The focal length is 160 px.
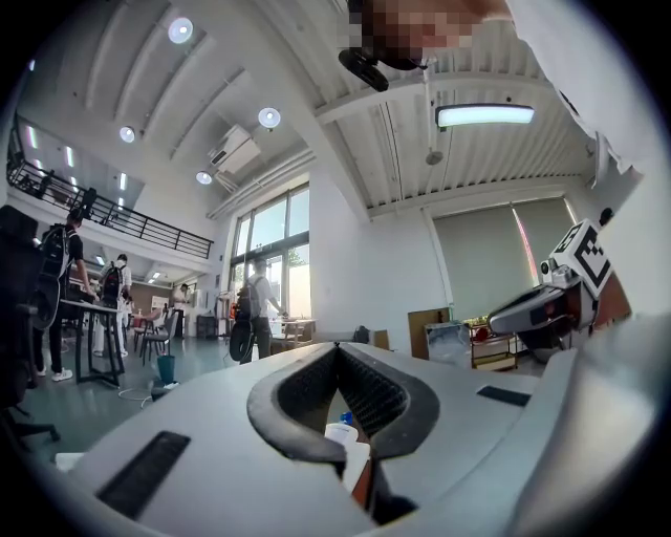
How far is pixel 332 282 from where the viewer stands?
9.891 ft

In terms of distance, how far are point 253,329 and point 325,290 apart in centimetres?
159.8

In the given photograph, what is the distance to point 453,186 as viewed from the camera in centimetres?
234.3

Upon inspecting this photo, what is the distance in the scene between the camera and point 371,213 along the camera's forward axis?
2929mm

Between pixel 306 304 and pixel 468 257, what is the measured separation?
3.33 metres

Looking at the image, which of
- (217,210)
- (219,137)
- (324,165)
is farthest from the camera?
(217,210)

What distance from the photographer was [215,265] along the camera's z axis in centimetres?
504.5

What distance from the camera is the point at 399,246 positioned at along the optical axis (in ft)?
8.83

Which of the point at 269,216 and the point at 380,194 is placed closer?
the point at 380,194

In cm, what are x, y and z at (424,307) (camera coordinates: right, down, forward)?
(141.8, 65.9, 231.1)

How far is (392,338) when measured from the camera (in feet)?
7.81

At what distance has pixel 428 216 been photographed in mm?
2600

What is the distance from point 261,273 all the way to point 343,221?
6.439ft

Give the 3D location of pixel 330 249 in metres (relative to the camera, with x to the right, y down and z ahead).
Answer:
(-0.098, -0.362, 3.208)

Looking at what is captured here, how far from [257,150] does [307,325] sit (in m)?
4.95

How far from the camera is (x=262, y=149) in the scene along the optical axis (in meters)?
4.28

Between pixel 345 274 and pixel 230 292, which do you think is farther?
pixel 230 292

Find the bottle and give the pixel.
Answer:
(345, 432)
